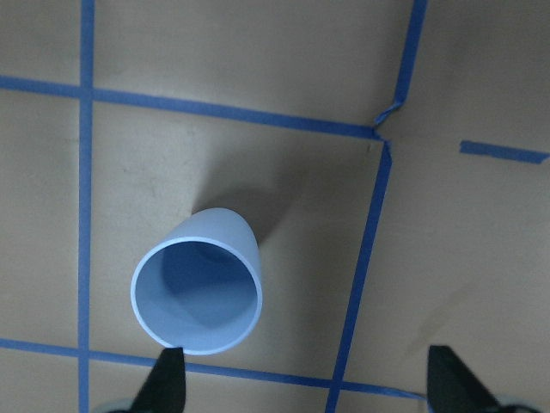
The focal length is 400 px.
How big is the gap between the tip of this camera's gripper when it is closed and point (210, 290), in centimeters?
17.0

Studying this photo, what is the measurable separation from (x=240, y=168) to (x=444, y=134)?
165mm

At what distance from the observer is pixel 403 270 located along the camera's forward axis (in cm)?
34.8

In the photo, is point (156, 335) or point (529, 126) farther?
point (529, 126)

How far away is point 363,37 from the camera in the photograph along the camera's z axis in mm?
294

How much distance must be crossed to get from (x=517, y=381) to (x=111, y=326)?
389 mm

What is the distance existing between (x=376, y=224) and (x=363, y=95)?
0.347 feet

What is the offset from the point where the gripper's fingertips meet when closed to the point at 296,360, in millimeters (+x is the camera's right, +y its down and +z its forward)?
(5, 88, 215)

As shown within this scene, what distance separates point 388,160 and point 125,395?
33.2 cm

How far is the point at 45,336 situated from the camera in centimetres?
36.8

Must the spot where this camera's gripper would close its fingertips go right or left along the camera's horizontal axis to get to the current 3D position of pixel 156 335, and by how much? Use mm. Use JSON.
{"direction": "left", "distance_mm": 89}

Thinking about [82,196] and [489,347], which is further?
[489,347]

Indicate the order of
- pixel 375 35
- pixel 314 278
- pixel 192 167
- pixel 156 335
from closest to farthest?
pixel 156 335
pixel 375 35
pixel 192 167
pixel 314 278

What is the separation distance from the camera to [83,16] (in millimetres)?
290

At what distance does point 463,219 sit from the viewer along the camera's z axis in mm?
334

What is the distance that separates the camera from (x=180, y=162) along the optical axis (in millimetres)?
321

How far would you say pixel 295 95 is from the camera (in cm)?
30.6

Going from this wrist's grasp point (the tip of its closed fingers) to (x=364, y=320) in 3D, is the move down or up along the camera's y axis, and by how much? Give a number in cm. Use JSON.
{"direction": "down", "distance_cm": 4.6}

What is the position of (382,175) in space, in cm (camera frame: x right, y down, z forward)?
(8.5, -2.4, 32.4)

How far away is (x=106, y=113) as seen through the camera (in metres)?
0.310

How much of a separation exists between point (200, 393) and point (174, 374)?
288mm

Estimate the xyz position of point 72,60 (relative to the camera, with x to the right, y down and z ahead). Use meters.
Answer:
(-0.155, -0.110, 0.299)

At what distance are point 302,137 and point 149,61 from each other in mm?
129

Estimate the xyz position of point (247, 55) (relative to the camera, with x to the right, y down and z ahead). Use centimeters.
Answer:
(-2.4, -11.3, 29.8)

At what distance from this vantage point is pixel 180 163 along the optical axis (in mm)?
321

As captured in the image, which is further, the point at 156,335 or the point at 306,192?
the point at 306,192

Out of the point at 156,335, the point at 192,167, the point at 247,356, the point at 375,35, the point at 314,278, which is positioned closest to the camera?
the point at 156,335
